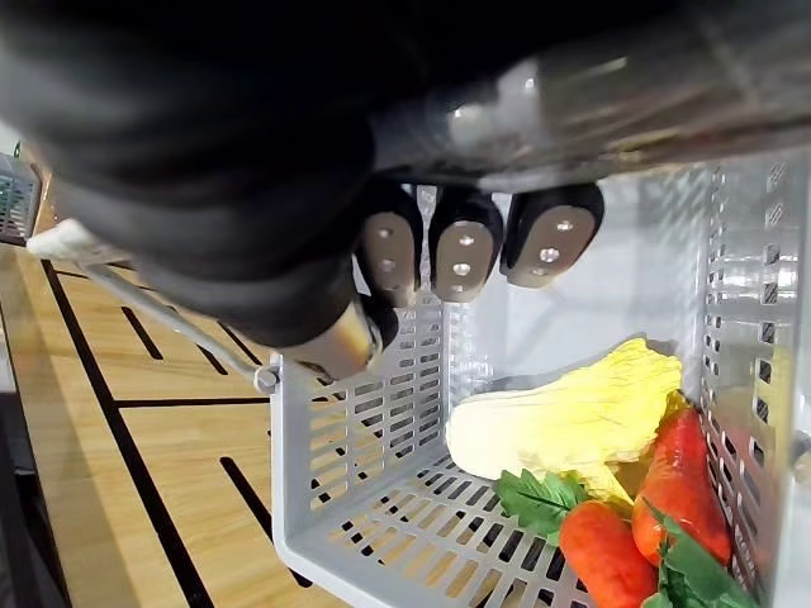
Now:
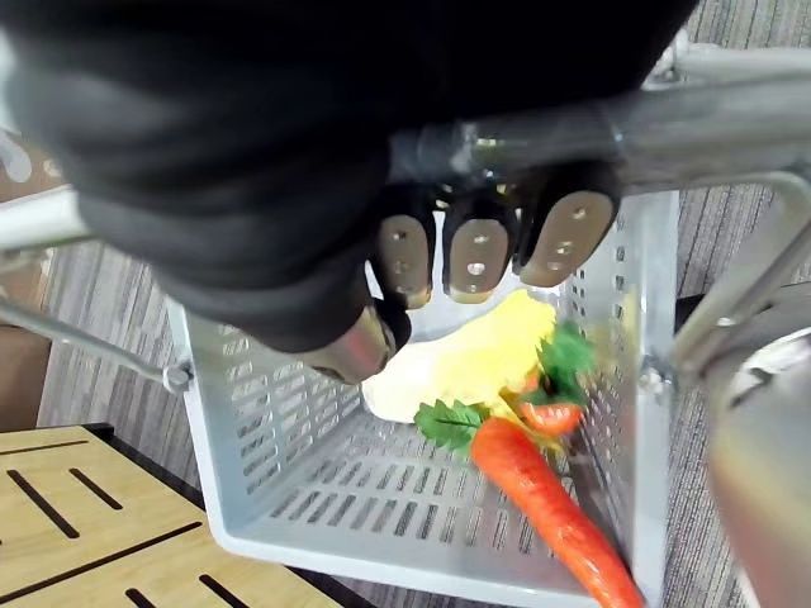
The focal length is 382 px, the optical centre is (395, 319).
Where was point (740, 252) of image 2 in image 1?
out of view
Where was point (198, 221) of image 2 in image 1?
on the gripper
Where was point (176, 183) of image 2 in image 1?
on the gripper
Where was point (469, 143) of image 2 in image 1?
moved
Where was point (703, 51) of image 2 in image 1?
out of view
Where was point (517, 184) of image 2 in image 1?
on the gripper
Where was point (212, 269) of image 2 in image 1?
on the gripper
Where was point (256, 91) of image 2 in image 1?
on the gripper
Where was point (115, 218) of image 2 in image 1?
on the gripper
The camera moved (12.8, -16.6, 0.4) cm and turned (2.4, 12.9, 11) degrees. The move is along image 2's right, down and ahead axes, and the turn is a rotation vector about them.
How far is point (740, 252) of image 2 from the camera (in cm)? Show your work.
Match in image 1: out of view, so can't triangulate
Estimated depth ≈ 10.0 cm
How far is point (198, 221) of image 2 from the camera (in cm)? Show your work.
Match in image 1: it moves with the camera, so can't triangulate
Estimated depth ≈ 5.4 cm
